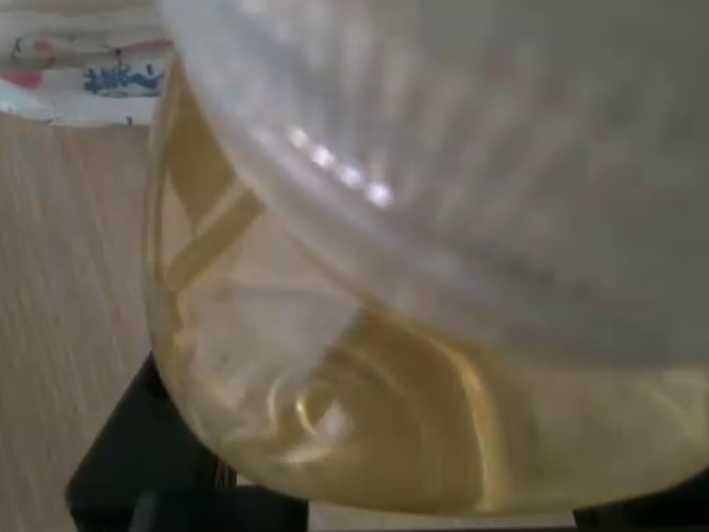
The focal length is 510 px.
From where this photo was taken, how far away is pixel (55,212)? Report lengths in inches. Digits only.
13.8

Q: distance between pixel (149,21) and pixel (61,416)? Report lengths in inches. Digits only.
12.7

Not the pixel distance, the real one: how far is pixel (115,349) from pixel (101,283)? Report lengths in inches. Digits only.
1.9

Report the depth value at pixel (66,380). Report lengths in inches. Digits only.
12.0

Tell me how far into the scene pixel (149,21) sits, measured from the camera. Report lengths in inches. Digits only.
16.7

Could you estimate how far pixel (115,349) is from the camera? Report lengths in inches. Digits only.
12.6

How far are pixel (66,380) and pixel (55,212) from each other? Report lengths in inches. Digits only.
4.8

